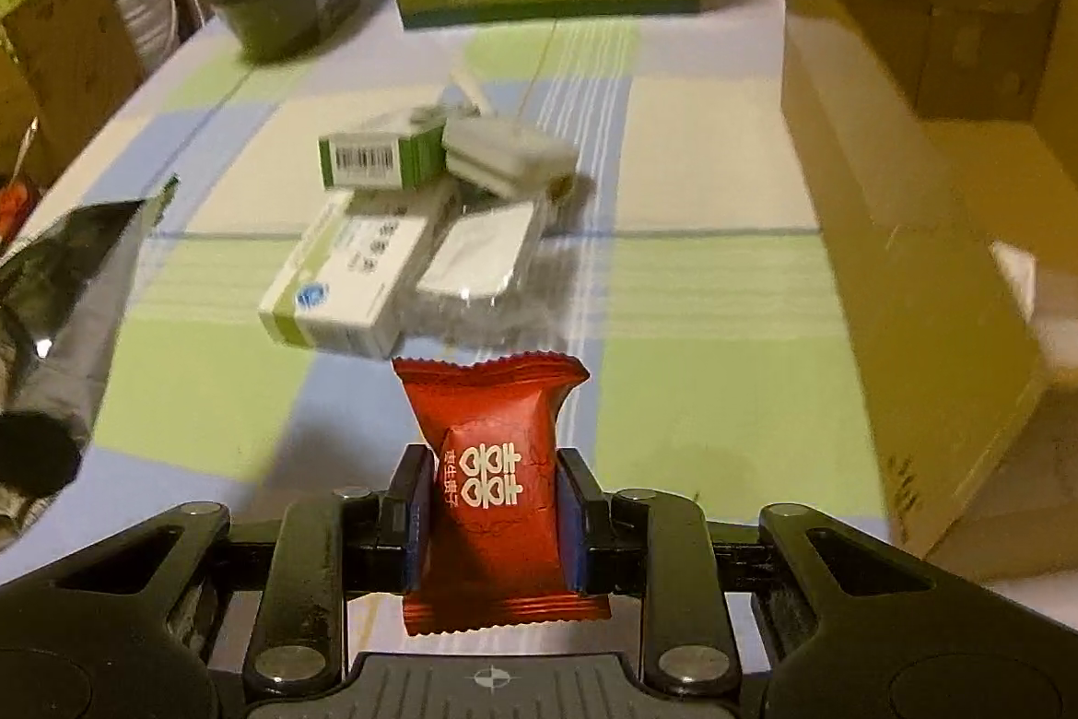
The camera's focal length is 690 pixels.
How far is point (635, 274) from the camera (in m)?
0.352
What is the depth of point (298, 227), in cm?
42.8
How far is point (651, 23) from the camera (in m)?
0.553
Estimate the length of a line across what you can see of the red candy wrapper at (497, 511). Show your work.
True size ~ 5.4 cm
Edges: (484, 363), (507, 624)
Apparent size = sqrt((507 - 484)**2 + (624 - 363)**2) = 262 px
